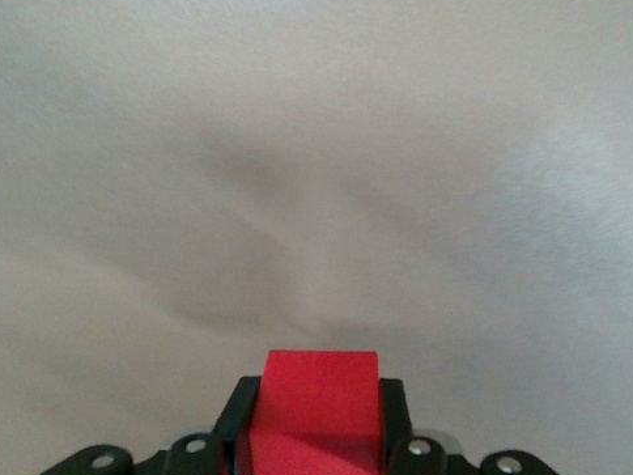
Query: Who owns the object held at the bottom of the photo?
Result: Can't tell from the photo.
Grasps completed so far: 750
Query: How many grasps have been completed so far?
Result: 750 grasps
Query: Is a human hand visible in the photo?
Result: No, none is visible.
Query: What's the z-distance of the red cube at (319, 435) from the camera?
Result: 4.9 inches
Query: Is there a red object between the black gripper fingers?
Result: Yes, there is.
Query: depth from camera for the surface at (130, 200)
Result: 7.6 inches
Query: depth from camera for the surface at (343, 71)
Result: 6.8 inches
